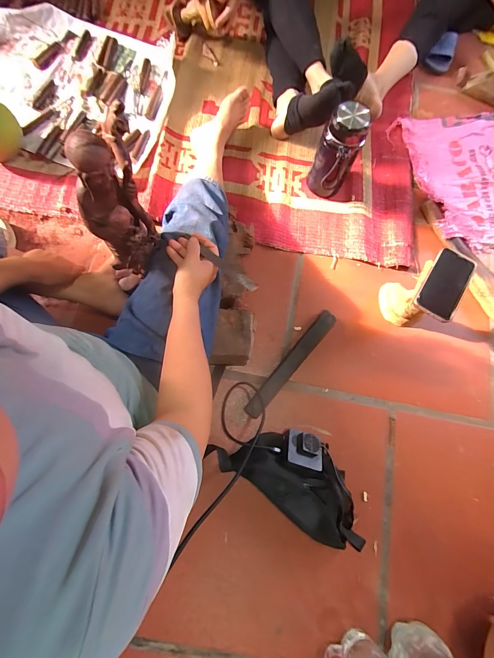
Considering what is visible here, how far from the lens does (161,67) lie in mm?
906

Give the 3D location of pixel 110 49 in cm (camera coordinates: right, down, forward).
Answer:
(-40.7, -83.5, 90.8)

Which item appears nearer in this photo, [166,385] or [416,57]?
[166,385]

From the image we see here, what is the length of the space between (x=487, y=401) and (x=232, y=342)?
2.048ft

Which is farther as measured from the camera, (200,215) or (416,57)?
(416,57)

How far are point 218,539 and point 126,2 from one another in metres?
1.539

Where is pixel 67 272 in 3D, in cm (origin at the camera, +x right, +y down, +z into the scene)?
(-35.4, -11.3, 60.1)

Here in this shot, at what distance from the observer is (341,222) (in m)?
0.827

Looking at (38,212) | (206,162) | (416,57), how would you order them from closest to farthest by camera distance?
(38,212) → (206,162) → (416,57)

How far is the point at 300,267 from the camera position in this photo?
31.01 inches

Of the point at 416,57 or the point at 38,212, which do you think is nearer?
the point at 38,212

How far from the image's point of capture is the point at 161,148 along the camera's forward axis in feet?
2.695

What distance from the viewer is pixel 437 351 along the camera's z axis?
2.450 feet

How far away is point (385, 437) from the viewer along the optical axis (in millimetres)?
686

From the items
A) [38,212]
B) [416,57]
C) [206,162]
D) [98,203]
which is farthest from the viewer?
[416,57]

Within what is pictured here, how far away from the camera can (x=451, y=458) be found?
679 mm

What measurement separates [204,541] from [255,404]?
0.286m

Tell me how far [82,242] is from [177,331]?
0.469m

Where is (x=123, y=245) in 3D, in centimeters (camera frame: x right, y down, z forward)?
(-19.7, -13.3, 48.6)

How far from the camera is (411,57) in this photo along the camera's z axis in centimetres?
93.5

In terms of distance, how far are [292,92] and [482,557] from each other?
3.956 ft

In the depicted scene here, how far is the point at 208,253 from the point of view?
0.547 metres

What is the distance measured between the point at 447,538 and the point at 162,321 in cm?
73.7
